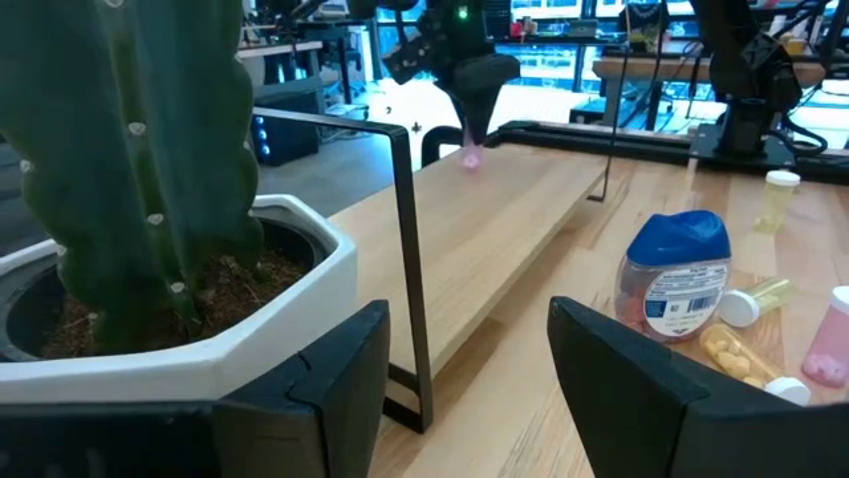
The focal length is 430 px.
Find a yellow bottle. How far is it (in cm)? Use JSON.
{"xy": [783, 181], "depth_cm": 42.2}
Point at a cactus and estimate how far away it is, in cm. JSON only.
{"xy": [125, 84], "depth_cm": 11.1}
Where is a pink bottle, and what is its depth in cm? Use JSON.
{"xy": [827, 360], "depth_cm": 27.5}
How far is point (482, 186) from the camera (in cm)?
48.0
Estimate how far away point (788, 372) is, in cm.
28.7
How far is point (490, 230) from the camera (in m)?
0.39
